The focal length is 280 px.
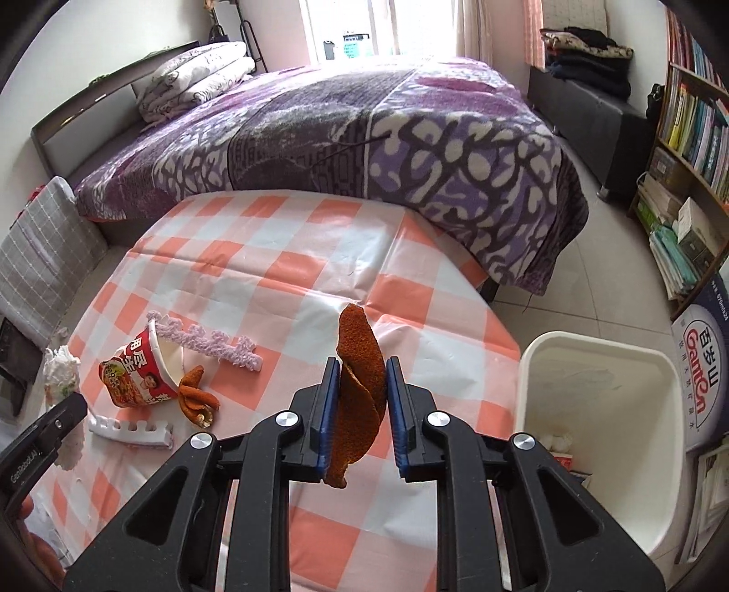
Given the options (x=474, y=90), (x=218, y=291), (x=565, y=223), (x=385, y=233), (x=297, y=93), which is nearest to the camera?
(x=218, y=291)

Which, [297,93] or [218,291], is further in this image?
[297,93]

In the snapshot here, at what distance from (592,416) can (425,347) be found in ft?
1.017

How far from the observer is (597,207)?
721 mm

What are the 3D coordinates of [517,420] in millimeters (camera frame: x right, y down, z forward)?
(113, 91, 171)

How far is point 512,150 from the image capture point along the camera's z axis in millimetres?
289

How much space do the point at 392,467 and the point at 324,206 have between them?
31.0 cm

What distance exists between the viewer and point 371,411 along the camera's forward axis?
105 mm

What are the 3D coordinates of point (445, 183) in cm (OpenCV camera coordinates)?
(10.6, -15.0, 33.6)

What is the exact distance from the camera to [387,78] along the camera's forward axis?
53.3 centimetres

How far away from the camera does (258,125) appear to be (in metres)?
0.405

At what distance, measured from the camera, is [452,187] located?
1.104 feet

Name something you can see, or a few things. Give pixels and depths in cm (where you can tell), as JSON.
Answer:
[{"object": "water carton", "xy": [704, 369]}, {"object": "pink foam strip", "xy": [205, 342], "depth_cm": 22.8}, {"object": "white trash bin", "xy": [597, 401]}, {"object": "bookshelf", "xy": [693, 150]}, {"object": "red noodle cup", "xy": [137, 374], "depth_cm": 18.5}, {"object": "purple blanket", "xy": [365, 137], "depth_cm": 34.6}]

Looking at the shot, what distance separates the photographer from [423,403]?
0.088 meters

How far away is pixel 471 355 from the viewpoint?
0.217m

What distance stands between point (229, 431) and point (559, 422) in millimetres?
436

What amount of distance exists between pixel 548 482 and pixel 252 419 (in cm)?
20.9

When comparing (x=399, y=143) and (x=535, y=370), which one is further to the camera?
(x=399, y=143)
